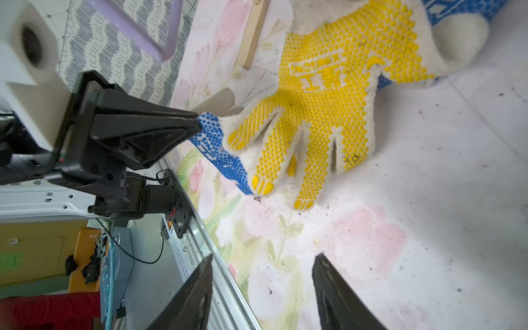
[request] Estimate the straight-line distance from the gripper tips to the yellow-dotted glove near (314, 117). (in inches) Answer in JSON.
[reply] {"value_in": 4.9}
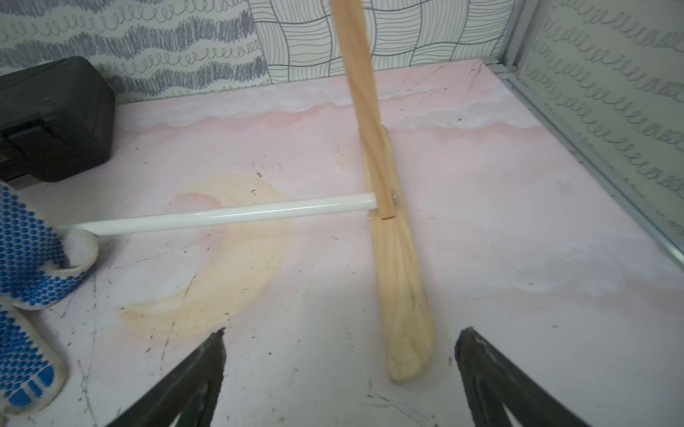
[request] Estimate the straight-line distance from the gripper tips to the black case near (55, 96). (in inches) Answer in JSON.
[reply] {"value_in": 15.0}
